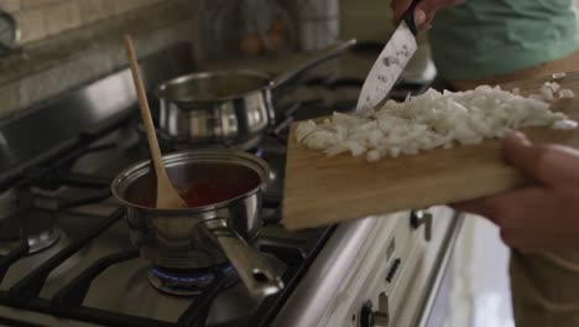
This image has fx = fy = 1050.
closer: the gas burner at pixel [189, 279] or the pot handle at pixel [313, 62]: gas burner
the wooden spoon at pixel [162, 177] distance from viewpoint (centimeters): 127.3
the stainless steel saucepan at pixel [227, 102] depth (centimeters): 147.4
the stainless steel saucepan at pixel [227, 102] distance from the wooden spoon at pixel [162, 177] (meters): 0.235
